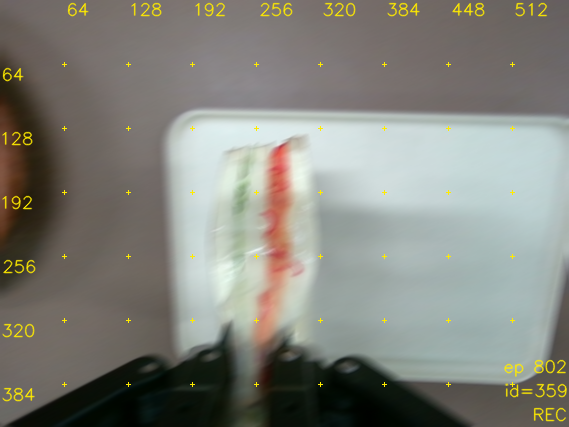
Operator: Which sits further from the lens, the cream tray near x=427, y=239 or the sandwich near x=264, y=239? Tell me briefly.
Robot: the cream tray
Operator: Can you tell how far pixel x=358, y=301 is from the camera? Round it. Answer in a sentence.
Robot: It's about 35 centimeters away.
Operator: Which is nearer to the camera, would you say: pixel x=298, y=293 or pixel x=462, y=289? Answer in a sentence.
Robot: Pixel x=298, y=293 is nearer.
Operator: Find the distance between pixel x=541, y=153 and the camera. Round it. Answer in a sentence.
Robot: Its depth is about 32 centimeters.
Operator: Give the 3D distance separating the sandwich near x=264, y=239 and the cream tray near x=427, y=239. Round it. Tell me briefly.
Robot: About 24 centimeters, straight-line.
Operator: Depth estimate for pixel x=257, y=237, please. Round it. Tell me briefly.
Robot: About 15 centimeters.
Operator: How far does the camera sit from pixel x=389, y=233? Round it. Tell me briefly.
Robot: Roughly 34 centimeters from the viewpoint.
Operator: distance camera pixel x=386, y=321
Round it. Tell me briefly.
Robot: 36 centimeters.
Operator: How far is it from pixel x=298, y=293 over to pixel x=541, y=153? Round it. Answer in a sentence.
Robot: I get 30 centimeters.
